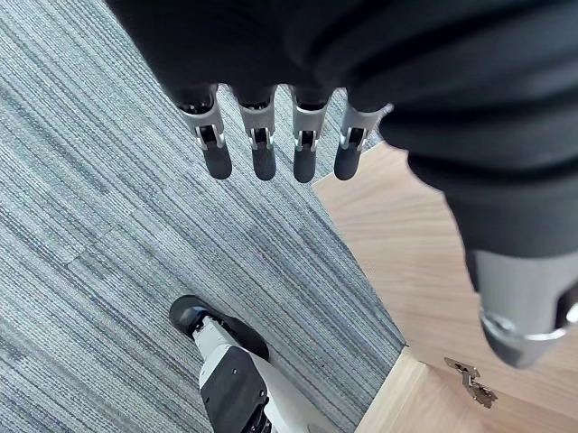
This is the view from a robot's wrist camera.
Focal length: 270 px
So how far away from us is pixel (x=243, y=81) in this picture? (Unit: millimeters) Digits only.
67
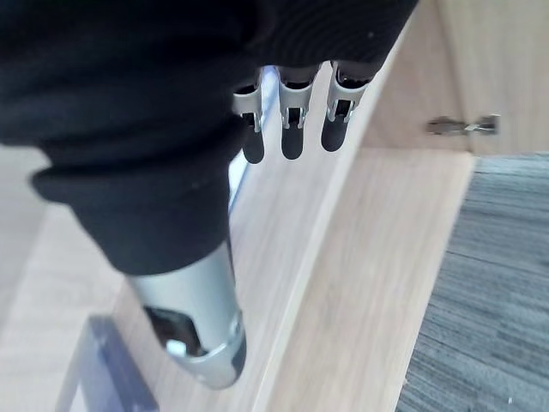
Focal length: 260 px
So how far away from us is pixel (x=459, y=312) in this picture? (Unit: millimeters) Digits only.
510
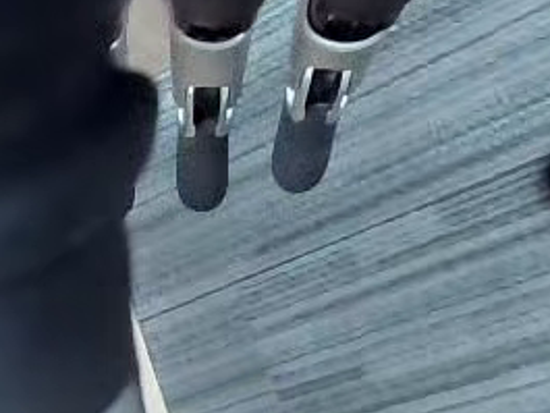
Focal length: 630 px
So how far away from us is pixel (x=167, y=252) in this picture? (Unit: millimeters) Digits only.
668
